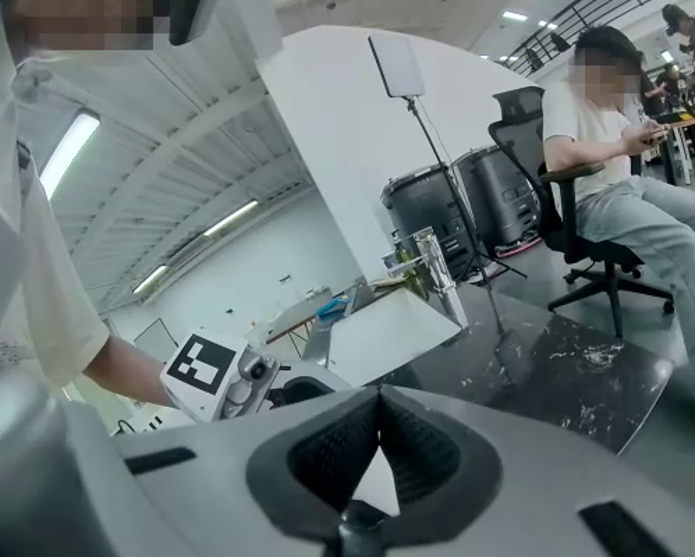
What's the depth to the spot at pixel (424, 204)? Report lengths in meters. 1.47 meters
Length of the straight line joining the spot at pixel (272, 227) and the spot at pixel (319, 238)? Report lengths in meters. 1.02 meters
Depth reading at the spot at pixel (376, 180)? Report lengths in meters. 1.62 meters
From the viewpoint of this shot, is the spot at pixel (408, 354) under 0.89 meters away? yes
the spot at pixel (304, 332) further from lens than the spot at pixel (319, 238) no
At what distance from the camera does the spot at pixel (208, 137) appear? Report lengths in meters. 1.94 meters
